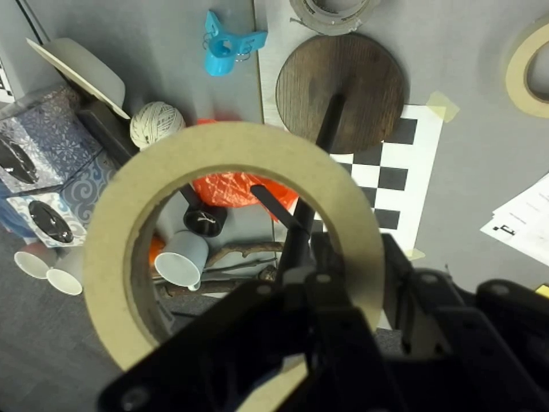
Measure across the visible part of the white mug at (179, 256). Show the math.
Physical size: about 8.3 cm
Edge pixels: (162, 250), (204, 265)
Size in the image = sqrt((204 - 162)^2 + (265 - 250)^2) = 45 px
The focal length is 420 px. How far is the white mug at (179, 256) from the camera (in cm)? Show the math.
Distance = focal length * physical size / size in the image = 420 * 8.3 / 45 = 77.5 cm
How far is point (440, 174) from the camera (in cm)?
61.3
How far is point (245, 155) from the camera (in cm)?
14.2
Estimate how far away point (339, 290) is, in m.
0.120
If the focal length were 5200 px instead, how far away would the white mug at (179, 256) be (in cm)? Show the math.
Distance = focal length * physical size / size in the image = 5200 * 8.3 / 45 = 959.1 cm
